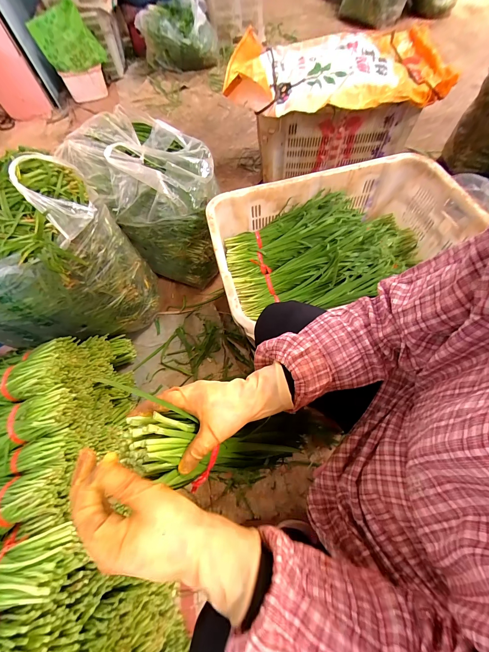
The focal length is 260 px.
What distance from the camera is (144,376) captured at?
87.9cm

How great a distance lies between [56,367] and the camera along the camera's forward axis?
2.081 feet

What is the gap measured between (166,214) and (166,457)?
0.682 meters

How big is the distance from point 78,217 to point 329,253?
596 mm

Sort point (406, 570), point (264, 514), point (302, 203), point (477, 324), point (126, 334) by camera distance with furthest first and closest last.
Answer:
1. point (126, 334)
2. point (302, 203)
3. point (264, 514)
4. point (406, 570)
5. point (477, 324)

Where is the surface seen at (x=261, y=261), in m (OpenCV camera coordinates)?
(0.051, -0.191, 0.784)

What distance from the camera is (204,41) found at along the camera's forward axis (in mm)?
1729

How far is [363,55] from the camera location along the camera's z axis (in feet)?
3.130

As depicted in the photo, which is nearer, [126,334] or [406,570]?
[406,570]

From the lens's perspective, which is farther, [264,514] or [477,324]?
[264,514]

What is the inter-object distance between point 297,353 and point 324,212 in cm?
61.1

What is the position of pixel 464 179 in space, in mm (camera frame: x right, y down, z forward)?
(743, -497, 890)

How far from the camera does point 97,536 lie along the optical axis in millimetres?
211

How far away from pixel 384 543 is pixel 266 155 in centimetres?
124.1

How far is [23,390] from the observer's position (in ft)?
1.942

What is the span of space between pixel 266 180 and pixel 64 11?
1.487 m

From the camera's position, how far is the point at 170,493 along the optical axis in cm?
23.9

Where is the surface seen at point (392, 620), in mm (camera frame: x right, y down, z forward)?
(124, 246, 220)

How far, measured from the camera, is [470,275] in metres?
0.239

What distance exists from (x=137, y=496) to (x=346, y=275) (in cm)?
62.8

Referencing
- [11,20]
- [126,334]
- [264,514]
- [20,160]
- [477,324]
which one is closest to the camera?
[477,324]

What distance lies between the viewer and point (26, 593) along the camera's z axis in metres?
0.390
